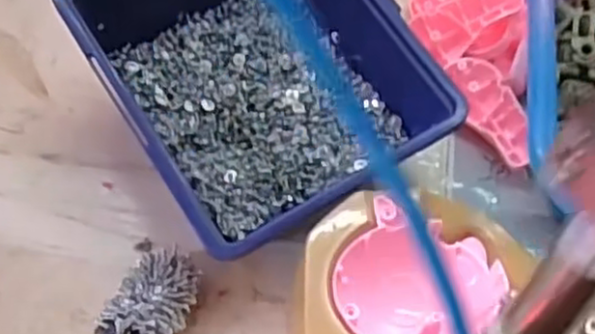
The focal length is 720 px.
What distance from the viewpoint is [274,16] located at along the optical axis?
0.40 metres

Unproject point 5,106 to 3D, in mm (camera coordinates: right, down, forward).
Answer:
(-165, -34, 395)

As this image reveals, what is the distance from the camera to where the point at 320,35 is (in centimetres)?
39.6

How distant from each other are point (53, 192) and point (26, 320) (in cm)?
7.0

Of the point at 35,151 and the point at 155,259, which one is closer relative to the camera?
the point at 155,259

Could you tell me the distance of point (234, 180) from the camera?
1.185 feet

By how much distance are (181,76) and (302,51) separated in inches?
2.68

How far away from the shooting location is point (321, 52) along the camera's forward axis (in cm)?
39.4

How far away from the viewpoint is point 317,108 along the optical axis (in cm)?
38.7

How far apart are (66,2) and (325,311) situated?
0.615 feet

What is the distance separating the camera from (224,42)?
39.2 centimetres

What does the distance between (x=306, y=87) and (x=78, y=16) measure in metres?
0.12

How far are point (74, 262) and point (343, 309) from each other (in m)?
0.14

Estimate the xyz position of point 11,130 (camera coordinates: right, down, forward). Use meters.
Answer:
(-0.159, -0.020, 0.389)

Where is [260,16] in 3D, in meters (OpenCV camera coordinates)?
(-0.021, -0.083, 0.398)

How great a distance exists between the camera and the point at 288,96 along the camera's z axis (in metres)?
0.39

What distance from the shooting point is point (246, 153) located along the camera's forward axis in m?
0.38

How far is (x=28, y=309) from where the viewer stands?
341 millimetres

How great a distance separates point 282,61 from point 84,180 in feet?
0.41

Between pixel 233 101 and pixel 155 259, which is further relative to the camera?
pixel 233 101

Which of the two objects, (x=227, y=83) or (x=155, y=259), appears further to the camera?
(x=227, y=83)
